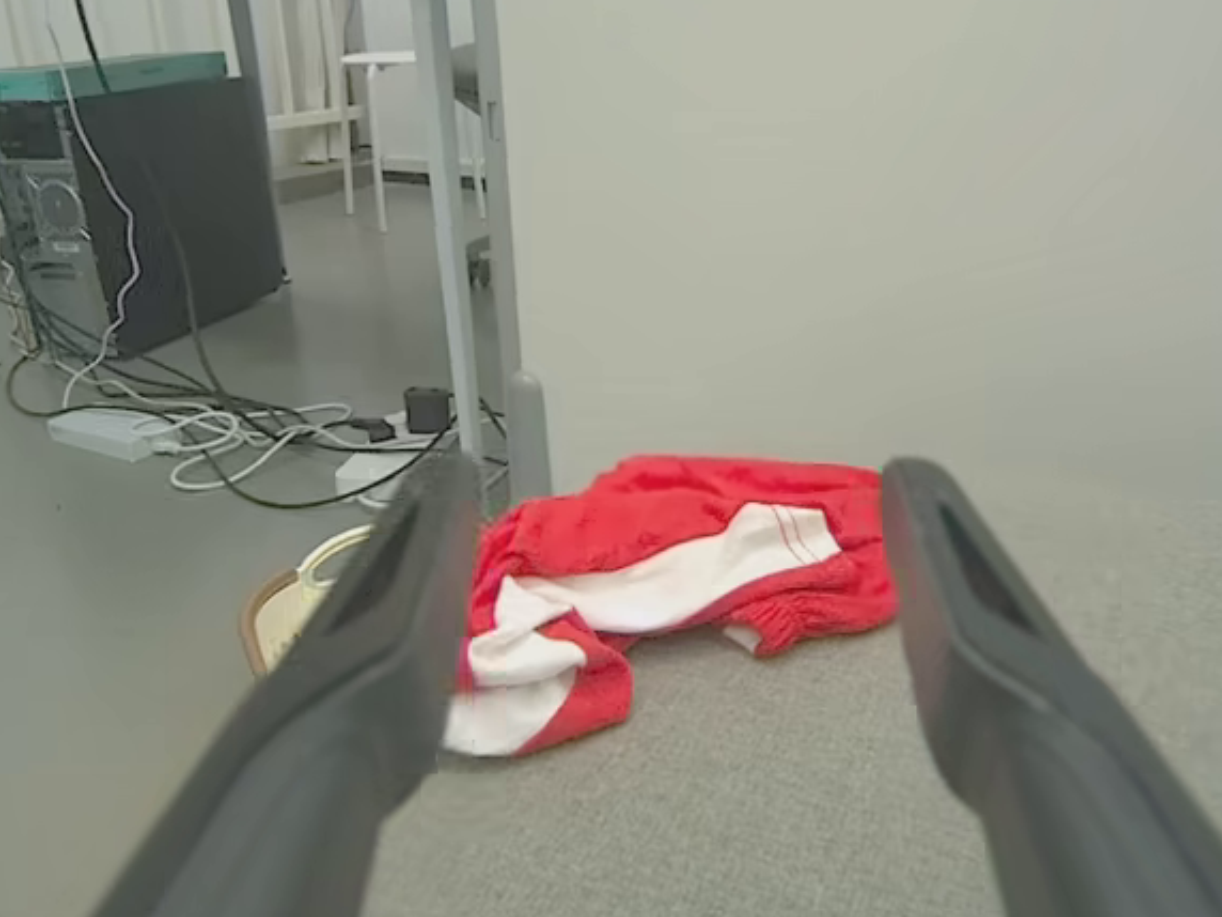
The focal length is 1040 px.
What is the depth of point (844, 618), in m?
0.38
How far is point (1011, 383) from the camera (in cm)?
83.0
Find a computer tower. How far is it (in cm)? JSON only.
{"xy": [174, 135], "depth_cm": 183.6}
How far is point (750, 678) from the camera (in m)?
0.37
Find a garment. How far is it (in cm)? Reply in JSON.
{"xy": [697, 541], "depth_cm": 40.3}
